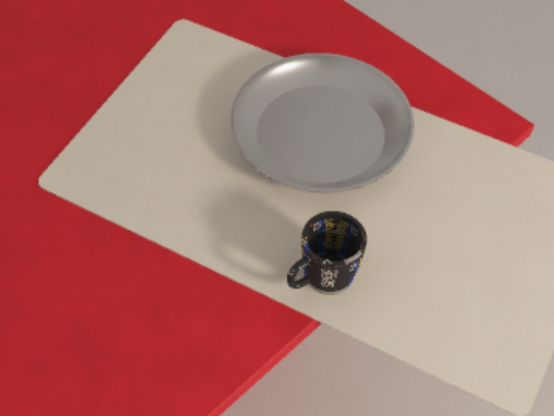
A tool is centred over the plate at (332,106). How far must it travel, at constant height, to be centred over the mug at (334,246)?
23 centimeters

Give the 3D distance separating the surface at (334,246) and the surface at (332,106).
25 centimeters

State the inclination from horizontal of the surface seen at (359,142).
0 degrees

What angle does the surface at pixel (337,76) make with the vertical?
56 degrees

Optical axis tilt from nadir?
36 degrees

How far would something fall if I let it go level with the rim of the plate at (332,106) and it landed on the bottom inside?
3 centimeters

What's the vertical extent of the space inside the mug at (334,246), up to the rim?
8 centimeters

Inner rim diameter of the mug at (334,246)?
6 centimeters

